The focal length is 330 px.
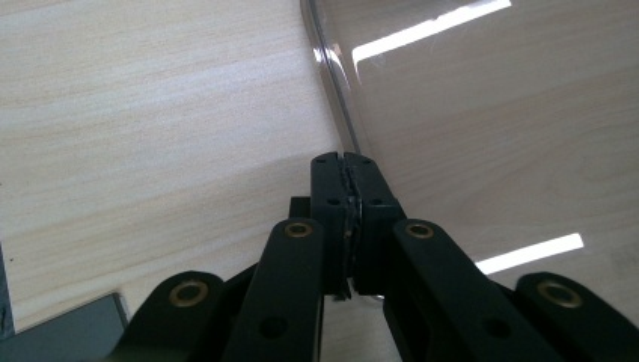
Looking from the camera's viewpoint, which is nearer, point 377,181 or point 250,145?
point 377,181

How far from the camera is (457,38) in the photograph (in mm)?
130

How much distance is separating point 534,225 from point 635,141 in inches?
2.18

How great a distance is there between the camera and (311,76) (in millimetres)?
126

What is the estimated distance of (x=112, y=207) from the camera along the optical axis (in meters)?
0.12

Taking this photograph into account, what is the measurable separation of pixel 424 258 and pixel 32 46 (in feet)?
0.50

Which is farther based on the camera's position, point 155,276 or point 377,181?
point 155,276

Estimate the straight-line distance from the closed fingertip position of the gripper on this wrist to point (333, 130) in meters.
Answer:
0.03

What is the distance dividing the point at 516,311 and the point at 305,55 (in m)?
0.11

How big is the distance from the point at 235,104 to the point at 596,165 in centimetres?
14.1

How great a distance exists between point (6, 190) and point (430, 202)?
153mm

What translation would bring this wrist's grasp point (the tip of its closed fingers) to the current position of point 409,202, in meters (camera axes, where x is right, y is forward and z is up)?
(0.024, 0.008, -0.001)

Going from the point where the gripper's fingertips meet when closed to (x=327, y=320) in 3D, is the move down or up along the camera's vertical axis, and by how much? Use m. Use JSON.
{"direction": "down", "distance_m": 0.041}

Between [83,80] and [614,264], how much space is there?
20.9 centimetres

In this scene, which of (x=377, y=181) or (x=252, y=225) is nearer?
(x=377, y=181)

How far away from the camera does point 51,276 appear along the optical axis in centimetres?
11.4

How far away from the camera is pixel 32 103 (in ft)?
0.39

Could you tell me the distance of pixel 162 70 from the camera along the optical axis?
0.12 metres

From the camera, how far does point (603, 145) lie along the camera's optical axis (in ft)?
0.42

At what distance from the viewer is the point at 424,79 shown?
127 mm

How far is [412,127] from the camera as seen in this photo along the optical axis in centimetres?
12.5

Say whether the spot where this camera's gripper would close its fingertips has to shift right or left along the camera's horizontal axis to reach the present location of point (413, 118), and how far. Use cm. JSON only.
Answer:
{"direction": "right", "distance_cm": 2.7}

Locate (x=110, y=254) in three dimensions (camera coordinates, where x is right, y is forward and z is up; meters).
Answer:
(-0.074, 0.115, -0.026)

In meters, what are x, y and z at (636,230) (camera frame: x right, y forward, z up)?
(0.121, 0.124, -0.019)

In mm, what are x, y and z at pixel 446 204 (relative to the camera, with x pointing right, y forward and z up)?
(47, 122, -9)
